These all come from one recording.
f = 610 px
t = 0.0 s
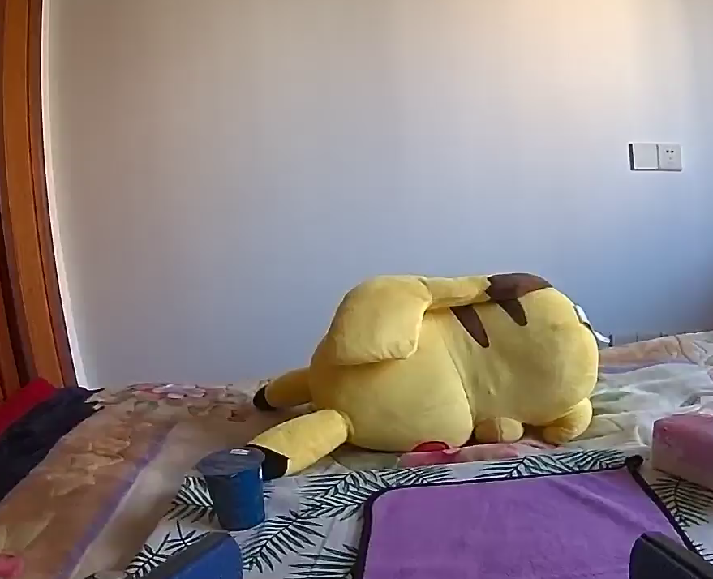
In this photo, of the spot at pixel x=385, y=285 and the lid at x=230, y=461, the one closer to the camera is the lid at x=230, y=461.
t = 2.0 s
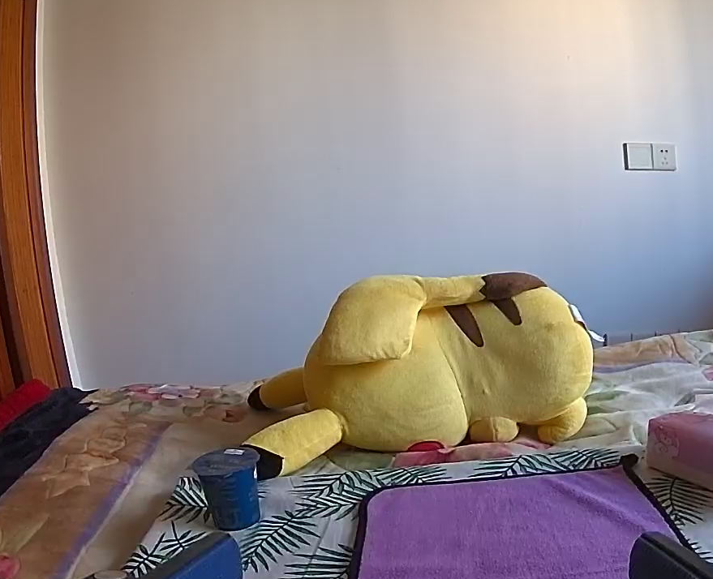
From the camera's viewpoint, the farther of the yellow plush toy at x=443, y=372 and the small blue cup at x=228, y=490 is the yellow plush toy.
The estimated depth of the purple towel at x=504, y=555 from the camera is 17.8 in.
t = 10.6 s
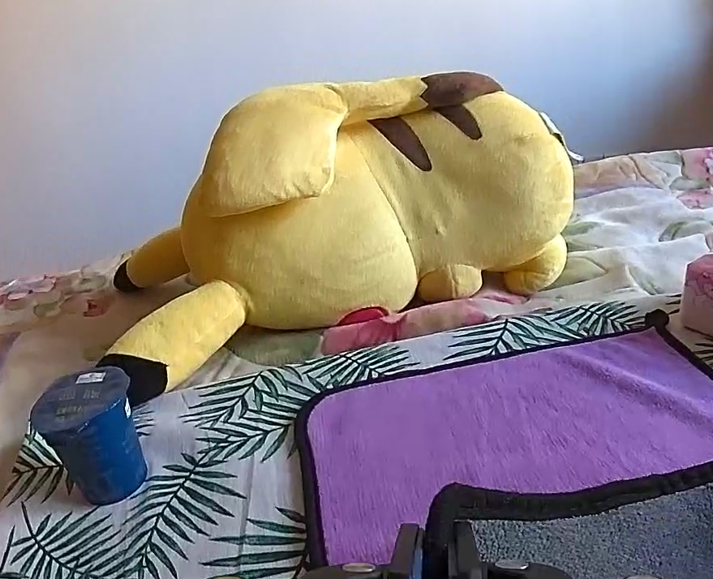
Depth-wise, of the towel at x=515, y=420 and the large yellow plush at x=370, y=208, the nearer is the towel.
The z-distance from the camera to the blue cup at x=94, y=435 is 12.8 in.
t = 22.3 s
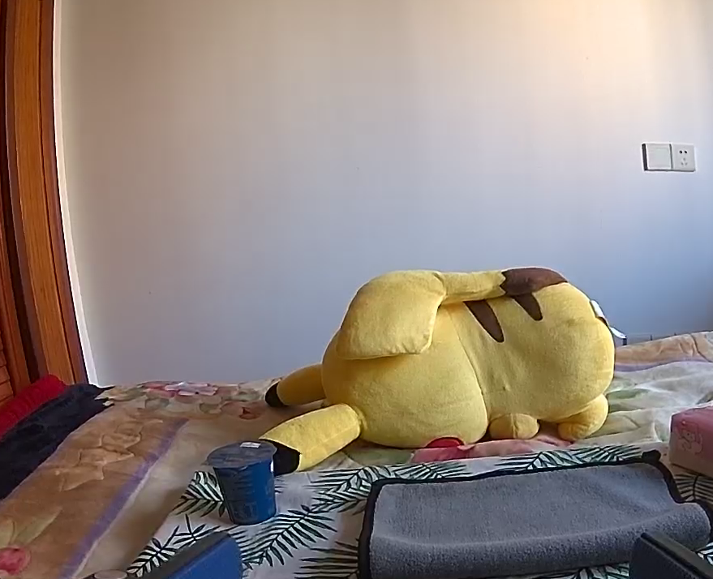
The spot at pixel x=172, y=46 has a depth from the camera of 70.1 in.
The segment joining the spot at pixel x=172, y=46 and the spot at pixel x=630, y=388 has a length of 65.8 in.
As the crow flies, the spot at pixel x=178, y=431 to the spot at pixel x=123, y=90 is 55.2 in.
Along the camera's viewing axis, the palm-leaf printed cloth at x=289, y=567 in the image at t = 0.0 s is 19.1 in out.
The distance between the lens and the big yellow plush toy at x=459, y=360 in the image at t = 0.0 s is 30.0 in.
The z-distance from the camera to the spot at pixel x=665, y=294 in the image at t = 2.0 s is 68.1 in.
